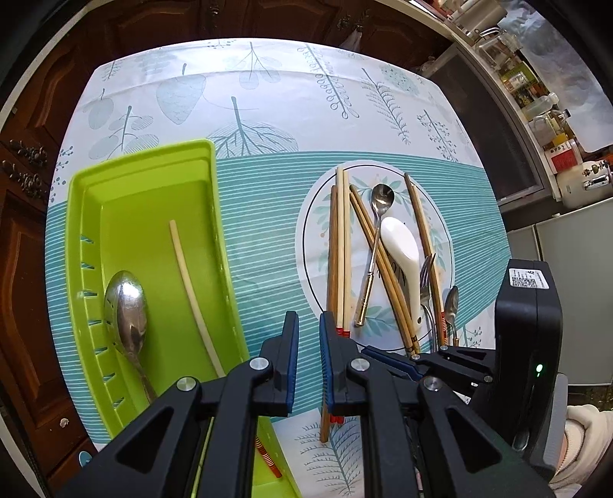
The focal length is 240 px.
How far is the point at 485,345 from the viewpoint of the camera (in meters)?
0.264

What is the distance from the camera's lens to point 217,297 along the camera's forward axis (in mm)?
166

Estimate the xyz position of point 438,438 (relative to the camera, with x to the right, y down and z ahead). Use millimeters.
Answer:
(36, 48, 43)

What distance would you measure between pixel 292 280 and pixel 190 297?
0.269 feet

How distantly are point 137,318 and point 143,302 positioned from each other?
0.042 feet

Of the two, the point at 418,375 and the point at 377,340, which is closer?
the point at 418,375

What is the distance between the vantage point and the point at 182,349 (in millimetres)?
151

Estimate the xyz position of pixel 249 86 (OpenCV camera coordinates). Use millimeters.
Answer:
(-64, -199, 212)

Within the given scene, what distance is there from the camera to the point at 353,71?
0.274 m

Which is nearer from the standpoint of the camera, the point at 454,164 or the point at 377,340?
the point at 377,340

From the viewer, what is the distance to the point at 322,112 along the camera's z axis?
23.3cm

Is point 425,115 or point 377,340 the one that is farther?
point 425,115

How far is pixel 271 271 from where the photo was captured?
0.612ft

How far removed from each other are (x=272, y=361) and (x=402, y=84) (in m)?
0.465

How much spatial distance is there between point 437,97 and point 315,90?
1.044ft

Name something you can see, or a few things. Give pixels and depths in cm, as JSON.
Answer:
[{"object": "large steel spoon", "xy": [127, 306], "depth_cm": 13.3}, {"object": "worktop", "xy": [267, 114], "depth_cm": 21.1}]

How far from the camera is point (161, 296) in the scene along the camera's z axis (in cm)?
15.3

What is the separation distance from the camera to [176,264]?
6.30 inches
